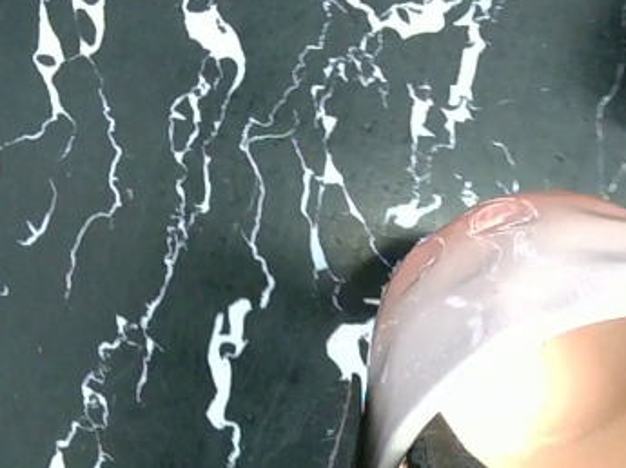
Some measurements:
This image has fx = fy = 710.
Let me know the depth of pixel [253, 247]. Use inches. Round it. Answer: 11 inches
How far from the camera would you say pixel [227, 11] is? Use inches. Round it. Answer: 12 inches
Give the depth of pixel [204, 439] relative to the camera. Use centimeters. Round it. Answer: 28 centimeters
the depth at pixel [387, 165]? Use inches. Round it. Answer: 11 inches
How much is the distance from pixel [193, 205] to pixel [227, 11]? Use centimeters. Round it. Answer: 8 centimeters
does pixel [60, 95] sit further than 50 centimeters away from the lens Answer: no
